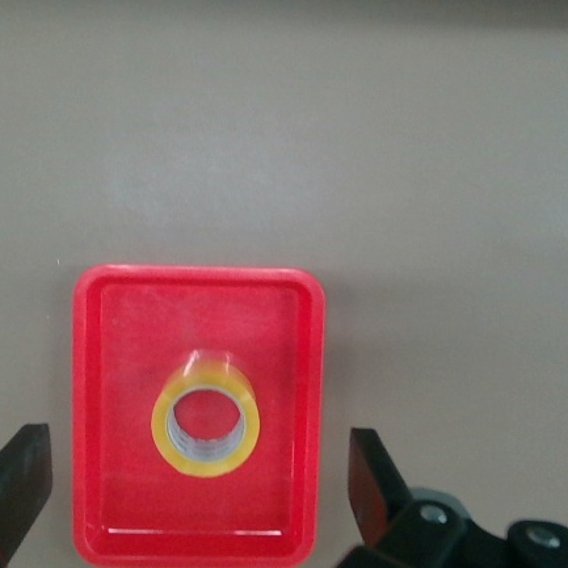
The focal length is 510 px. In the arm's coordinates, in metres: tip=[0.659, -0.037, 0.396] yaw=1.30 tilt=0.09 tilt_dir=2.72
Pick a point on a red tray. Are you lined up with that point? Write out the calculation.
Red tray: pixel (146, 319)
Where the gripper would land: (220, 299)
Gap right in the picture: about -0.082 m
Gap up in the picture: about -0.021 m
Picture right, in the arm's axes = (cos(yaw), sin(yaw)) = (cos(1.30), sin(1.30)) = (0.267, 0.964)
Picture up, in the arm's axes = (-sin(yaw), cos(yaw)) = (-0.964, 0.267)
Move = gap right * picture right + gap up * picture up = -0.082 * (0.267, 0.964) + (-0.021) * (-0.964, 0.267) = (-0.002, -0.085) m
Goal = tip + move = (0.659, -0.037) + (-0.002, -0.085) = (0.657, -0.122) m
Length of the move = sqrt((-0.002)^2 + (-0.085)^2) = 0.085 m
Lined up (within 0.02 m)? 0.085 >= 0.02, so no
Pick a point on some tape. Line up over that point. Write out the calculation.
Tape: pixel (196, 457)
Where the gripper would land: (220, 299)
Gap right in the picture: about -0.027 m
Gap up in the picture: about -0.162 m
Picture right, in the arm's axes = (cos(yaw), sin(yaw)) = (cos(1.30), sin(1.30)) = (0.267, 0.964)
Picture up, in the arm's axes = (-sin(yaw), cos(yaw)) = (-0.964, 0.267)
Move = gap right * picture right + gap up * picture up = -0.027 * (0.267, 0.964) + (-0.162) * (-0.964, 0.267) = (0.149, -0.069) m
Goal = tip + move = (0.659, -0.037) + (0.149, -0.069) = (0.808, -0.106) m
Length of the move = sqrt(0.149^2 + (-0.069)^2) = 0.164 m
Already lined up (within 0.02 m)? 0.164 >= 0.02, so no
